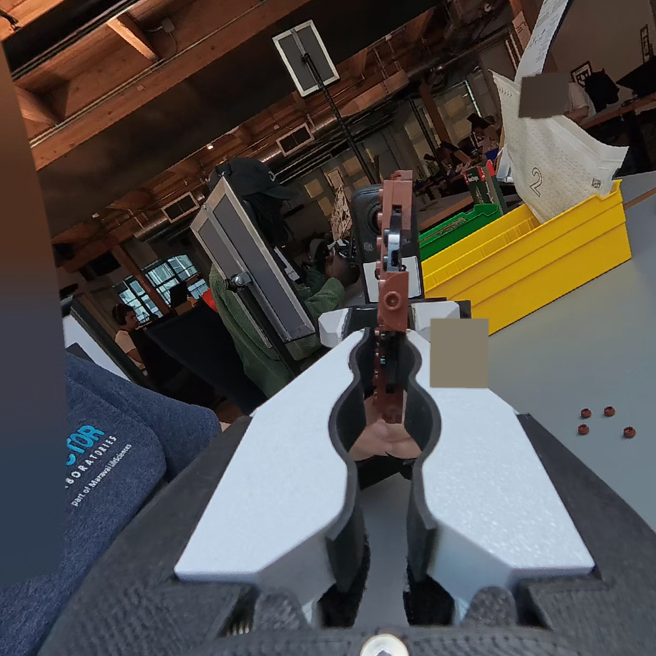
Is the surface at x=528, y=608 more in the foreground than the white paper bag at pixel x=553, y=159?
yes
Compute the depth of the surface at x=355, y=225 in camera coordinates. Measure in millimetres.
306 millimetres
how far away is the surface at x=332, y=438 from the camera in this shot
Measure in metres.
0.087 metres
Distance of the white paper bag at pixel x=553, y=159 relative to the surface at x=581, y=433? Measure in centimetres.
41.1 centimetres
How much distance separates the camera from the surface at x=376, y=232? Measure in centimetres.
30.2 centimetres
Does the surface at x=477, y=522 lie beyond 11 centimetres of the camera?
no
